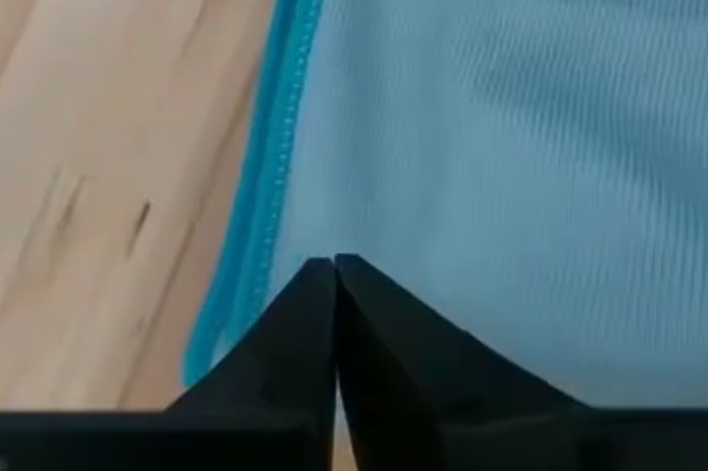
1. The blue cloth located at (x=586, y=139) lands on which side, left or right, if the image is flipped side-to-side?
Left.
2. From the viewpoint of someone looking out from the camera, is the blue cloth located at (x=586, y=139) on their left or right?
Right.
